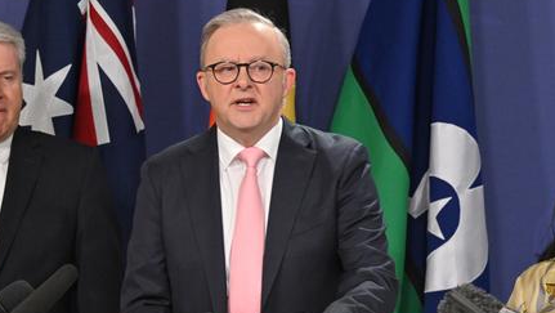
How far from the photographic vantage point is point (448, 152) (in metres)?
7.69

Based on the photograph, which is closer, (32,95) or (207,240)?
(207,240)

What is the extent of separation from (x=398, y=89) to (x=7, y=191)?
168cm

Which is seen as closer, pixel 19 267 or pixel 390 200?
pixel 19 267

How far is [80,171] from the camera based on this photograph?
6.79 meters

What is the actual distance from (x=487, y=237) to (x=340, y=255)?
1962 millimetres

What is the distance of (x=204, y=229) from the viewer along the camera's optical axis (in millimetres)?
5907

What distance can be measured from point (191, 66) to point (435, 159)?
1.14 m

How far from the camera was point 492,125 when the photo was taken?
27.2 feet

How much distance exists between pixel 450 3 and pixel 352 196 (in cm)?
202

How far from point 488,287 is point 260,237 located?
6.31ft

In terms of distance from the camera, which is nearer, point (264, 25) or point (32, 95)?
point (264, 25)

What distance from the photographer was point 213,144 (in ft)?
20.2

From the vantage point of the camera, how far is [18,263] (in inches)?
256

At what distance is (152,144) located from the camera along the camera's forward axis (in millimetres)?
8409

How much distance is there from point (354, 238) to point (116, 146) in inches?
76.5

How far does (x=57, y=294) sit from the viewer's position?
4768 millimetres

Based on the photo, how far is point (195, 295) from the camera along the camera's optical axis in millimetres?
5822

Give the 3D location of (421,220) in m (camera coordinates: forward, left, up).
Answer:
(7.80, -0.47, -0.21)

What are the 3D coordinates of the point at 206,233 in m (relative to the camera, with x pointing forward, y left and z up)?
(5.90, 0.18, -0.19)

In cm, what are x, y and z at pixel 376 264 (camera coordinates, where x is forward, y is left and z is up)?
(578, -24, -26)
